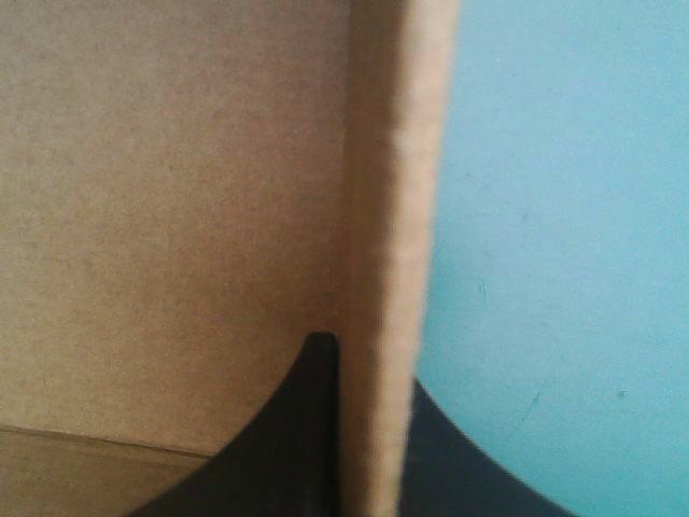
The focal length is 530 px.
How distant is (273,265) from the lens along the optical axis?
0.519 feet

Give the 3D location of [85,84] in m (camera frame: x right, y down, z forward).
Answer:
(-0.072, -0.042, 0.150)

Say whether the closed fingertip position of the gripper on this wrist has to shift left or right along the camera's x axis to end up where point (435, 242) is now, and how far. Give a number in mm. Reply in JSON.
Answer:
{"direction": "right", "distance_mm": 40}

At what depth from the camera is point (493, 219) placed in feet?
0.782

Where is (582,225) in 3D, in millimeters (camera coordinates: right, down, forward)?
(106, -3, 237)

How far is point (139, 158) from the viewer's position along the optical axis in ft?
0.505

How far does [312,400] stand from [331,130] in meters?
0.085

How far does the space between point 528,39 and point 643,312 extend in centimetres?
13.1

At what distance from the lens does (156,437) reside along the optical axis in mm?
168

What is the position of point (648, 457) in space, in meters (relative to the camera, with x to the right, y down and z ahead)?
(0.137, 0.101, 0.242)

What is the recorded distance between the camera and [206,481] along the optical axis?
0.065 m

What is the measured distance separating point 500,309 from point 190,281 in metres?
0.143

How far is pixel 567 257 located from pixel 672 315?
0.052 m

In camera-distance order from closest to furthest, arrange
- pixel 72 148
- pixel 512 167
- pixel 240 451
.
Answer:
pixel 240 451
pixel 72 148
pixel 512 167

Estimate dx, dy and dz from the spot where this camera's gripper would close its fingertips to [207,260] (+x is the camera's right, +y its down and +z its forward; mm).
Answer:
(-42, -24, 36)

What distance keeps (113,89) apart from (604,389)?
0.757ft

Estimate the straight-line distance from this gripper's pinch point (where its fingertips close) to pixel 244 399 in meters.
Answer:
0.057

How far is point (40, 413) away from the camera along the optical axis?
0.169 metres

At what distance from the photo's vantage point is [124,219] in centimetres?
15.7

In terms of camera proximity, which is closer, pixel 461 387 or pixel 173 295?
pixel 173 295

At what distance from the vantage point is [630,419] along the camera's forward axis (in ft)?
0.790

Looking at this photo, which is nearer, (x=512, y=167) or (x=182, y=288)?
(x=182, y=288)

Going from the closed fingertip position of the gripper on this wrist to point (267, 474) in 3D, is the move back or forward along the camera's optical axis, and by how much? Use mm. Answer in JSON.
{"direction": "back", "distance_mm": 55}

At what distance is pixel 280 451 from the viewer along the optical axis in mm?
74

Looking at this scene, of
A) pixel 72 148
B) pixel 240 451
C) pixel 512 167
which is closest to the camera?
pixel 240 451

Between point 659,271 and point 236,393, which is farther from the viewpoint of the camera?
point 659,271

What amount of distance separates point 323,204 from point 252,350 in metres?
0.050
